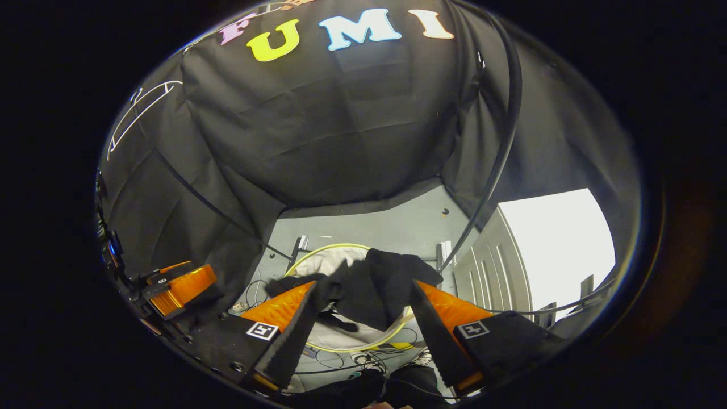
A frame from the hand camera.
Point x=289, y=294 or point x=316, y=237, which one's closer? Closer: point x=289, y=294
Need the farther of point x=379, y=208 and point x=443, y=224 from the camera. Point x=379, y=208 sits farther back.
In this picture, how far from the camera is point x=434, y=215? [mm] Roughly 1142 mm.
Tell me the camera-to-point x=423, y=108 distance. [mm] 765 mm from the camera.
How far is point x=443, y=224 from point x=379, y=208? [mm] I get 455 mm.
